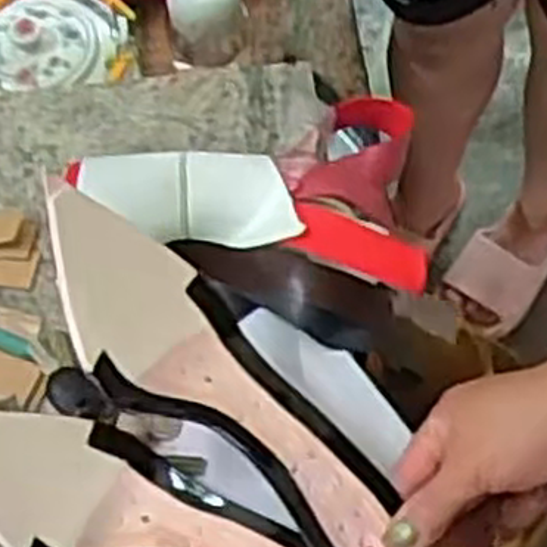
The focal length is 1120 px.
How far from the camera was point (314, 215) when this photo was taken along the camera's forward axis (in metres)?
0.608

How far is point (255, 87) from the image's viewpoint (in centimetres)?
70.3

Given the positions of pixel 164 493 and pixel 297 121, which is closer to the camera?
pixel 164 493

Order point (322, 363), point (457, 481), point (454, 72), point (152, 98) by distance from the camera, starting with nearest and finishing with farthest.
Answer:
point (457, 481)
point (322, 363)
point (152, 98)
point (454, 72)

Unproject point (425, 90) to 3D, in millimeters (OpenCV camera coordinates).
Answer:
(163, -196, 1200)

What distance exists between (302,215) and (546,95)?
0.659m

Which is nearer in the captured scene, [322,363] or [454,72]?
[322,363]

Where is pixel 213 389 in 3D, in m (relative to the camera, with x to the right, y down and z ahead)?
(-0.030, 0.058, 0.552)

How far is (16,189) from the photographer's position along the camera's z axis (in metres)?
0.671

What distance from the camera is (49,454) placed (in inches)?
20.86

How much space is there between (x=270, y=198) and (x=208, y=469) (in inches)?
5.95

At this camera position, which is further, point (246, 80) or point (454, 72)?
point (454, 72)

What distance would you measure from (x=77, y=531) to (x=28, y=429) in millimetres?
57

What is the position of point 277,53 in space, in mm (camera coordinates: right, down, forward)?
(4, -209, 1068)

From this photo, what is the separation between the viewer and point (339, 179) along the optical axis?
25.36 inches

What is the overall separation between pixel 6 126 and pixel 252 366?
248 mm

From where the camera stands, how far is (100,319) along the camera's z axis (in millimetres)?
520

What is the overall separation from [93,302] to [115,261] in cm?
2.2

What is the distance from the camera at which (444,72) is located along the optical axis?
1181mm

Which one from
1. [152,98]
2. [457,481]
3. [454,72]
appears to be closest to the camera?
[457,481]

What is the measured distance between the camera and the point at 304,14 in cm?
108.7

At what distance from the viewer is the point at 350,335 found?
2.003 feet

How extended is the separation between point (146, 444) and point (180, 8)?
1.731ft
